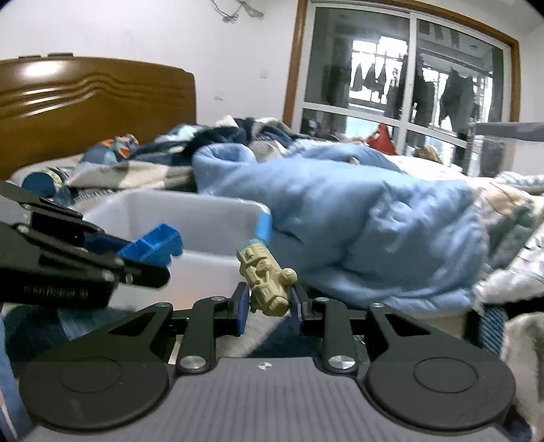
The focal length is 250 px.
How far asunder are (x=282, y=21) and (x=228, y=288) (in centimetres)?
266.9

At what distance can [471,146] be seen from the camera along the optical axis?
1038 mm

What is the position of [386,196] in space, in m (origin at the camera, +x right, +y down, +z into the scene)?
(0.188, -0.051, 0.370)

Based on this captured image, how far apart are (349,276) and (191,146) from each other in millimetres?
585

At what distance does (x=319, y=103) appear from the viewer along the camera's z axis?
236.1 cm

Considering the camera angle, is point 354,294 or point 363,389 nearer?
point 363,389

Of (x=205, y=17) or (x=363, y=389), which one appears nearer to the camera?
(x=363, y=389)

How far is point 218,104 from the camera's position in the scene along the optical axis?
2120 millimetres

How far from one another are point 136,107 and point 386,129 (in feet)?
4.896

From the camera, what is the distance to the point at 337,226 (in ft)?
1.219

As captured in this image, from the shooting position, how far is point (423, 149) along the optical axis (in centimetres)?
259.5

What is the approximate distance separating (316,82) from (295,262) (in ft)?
8.040

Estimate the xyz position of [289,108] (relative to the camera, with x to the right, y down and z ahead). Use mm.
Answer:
(210, -1164, 2289)

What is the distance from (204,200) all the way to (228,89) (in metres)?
2.146

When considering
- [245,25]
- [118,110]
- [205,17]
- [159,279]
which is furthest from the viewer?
[245,25]

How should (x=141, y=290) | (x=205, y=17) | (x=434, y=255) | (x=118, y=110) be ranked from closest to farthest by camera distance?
(x=141, y=290) → (x=434, y=255) → (x=118, y=110) → (x=205, y=17)

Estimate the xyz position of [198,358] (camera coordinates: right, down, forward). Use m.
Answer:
(-0.018, 0.034, 0.058)

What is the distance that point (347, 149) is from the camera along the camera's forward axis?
0.501m

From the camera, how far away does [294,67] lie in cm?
209.9

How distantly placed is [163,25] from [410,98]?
213.9 centimetres

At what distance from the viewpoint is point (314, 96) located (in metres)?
2.323

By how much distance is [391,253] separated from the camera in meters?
0.363

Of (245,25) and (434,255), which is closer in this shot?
(434,255)
